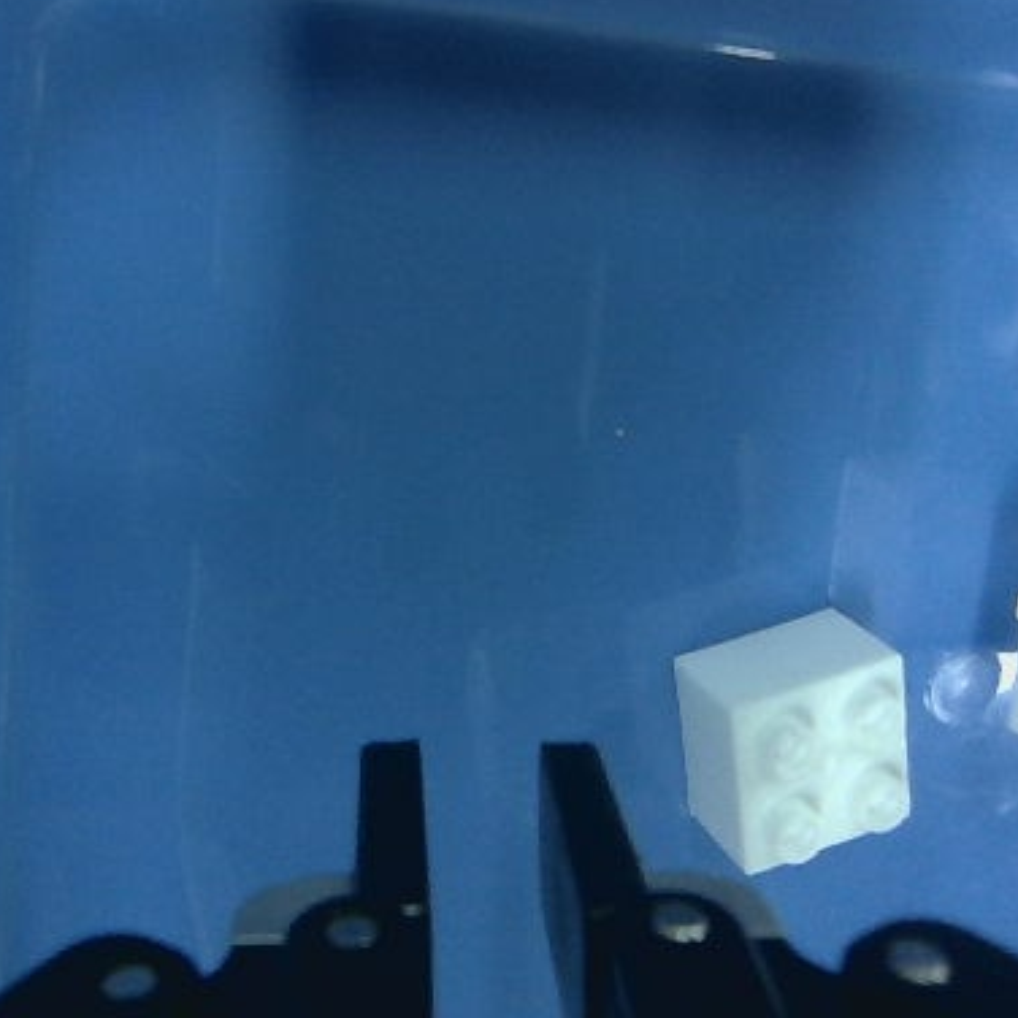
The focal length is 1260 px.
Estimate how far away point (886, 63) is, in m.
0.198
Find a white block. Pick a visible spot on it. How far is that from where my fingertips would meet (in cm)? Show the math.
Where the fingertips would meet: pixel (480, 823), depth ≈ 16.0 cm
White block: pixel (794, 707), depth ≈ 20.0 cm
Ahead = object depth - fingertip depth = 20.0 - 16.0 = 4.0 cm
Right of the fingertips ≈ 5.3 cm
Down from the fingertips ≈ -0.4 cm
Straight-line distance = √(ahead² + right² + down²) = √(4.0² + 5.3² + (-0.4)²) = 6.7 cm
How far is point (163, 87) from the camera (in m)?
0.170
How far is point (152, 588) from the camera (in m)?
0.186
